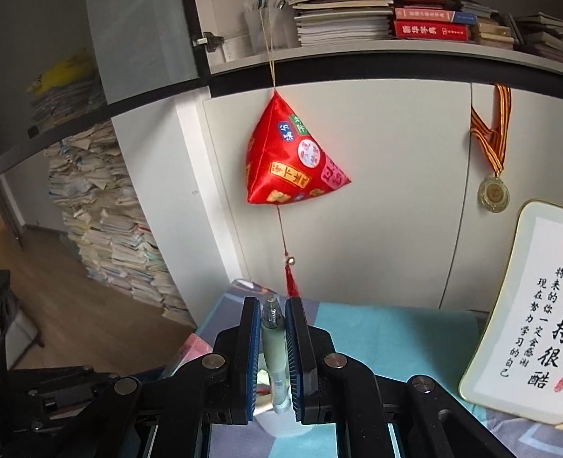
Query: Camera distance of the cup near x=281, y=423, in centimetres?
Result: 24.0
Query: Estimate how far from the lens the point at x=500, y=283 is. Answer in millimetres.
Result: 233
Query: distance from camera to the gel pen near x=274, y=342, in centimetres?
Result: 11.7
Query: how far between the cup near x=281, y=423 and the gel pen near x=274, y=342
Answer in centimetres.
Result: 19.0
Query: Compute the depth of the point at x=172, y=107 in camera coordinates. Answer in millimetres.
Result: 508
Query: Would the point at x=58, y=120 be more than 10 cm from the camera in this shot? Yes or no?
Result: Yes.
